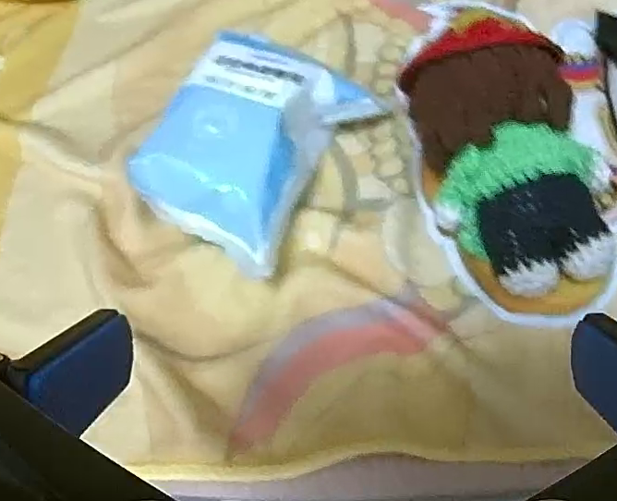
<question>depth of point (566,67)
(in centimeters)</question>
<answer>35.6</answer>
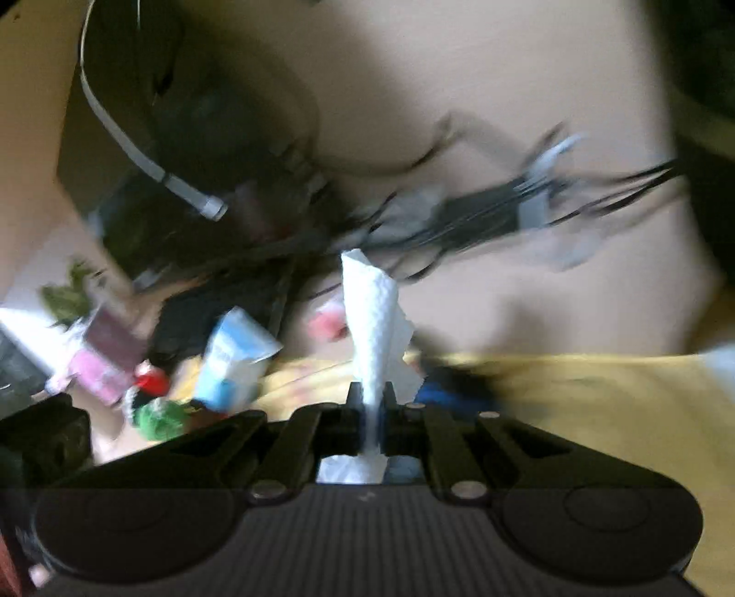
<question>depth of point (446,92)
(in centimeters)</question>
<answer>29.6</answer>
